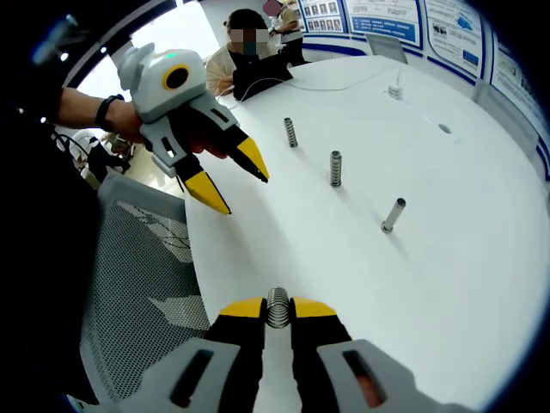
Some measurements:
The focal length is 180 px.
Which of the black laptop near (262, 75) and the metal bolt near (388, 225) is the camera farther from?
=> black laptop
